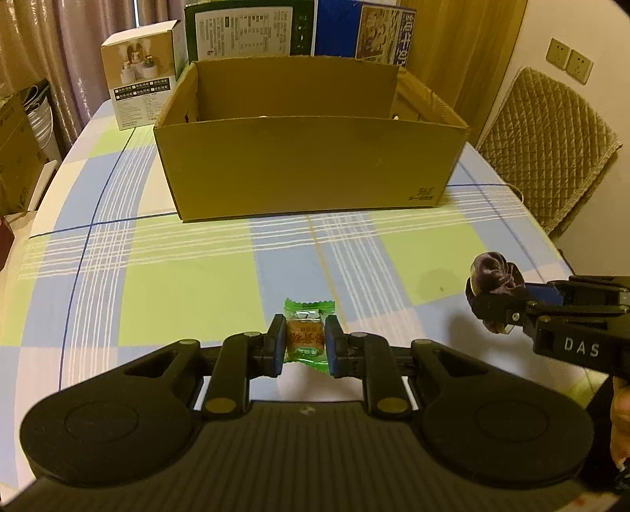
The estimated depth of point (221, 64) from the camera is 14.3in.
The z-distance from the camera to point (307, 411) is 2.3in.
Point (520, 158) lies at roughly 28.8in from the camera.
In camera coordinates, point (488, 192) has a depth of 16.7in.
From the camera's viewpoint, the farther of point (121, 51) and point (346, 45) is point (346, 45).
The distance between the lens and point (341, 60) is 15.2in.
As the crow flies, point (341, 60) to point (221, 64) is 7.2in.
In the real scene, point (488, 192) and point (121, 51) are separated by 26.3in, point to point.
